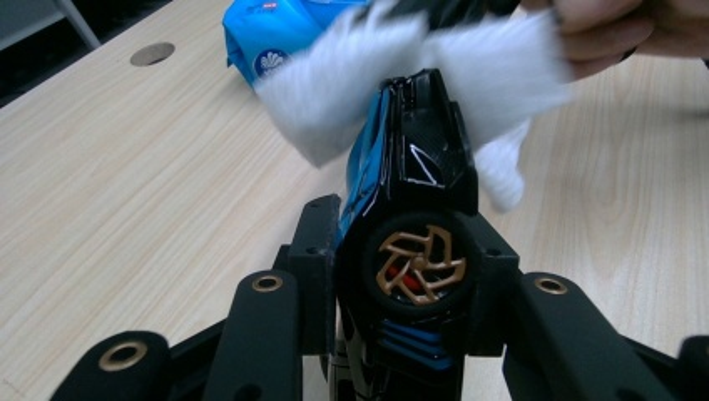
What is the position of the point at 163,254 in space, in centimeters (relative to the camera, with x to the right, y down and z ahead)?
(-12.2, 3.4, 22.9)

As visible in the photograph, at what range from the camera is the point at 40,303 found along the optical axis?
0.713 ft

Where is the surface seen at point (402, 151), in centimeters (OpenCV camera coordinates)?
(1.0, -1.1, 7.8)

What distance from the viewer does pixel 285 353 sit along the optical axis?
0.053 meters

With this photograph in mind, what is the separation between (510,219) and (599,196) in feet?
0.189

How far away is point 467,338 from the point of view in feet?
0.248

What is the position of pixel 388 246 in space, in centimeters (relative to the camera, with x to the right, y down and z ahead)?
(0.7, 1.0, 7.6)

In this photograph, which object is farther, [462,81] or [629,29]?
[629,29]

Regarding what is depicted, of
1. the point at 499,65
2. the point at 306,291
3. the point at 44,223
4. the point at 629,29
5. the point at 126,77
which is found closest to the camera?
the point at 306,291

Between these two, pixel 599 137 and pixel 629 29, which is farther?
pixel 599 137

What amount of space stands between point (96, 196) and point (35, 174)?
0.236ft

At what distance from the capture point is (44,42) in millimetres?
1752

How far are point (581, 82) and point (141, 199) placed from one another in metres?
0.348

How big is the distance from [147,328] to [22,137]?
258mm

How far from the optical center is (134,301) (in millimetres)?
211

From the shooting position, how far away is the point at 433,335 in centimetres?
7.5

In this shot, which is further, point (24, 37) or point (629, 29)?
point (24, 37)

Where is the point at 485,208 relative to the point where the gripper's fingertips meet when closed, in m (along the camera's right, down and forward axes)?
(0.071, -0.003, 0.111)

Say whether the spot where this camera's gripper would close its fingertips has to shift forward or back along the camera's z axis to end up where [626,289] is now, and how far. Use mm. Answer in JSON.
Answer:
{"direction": "forward", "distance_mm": 70}

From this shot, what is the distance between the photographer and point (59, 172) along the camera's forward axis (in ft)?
0.953

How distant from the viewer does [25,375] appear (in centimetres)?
19.2

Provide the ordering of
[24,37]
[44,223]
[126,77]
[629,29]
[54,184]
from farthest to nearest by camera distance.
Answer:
[24,37] > [126,77] > [54,184] > [44,223] > [629,29]

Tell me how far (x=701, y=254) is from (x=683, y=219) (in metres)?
0.022

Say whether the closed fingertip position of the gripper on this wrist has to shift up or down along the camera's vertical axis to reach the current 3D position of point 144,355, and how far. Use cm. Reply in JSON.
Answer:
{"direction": "down", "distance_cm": 1.6}

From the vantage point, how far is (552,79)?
110 millimetres

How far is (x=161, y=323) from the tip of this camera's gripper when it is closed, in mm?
158

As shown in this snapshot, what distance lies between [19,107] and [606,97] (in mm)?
531
